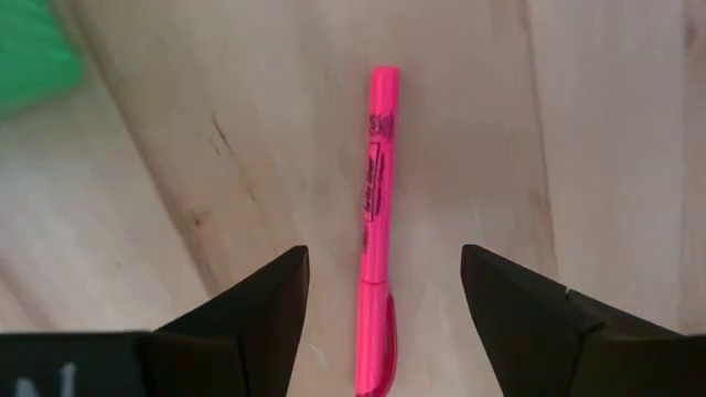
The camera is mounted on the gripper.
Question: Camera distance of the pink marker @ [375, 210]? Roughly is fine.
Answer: ~5 in.

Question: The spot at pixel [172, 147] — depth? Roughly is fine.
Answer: ~5 in.

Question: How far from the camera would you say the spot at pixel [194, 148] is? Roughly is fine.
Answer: ~5 in.

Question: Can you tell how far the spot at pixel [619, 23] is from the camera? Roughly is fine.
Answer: ~5 in.

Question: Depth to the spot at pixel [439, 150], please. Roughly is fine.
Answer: ~5 in.

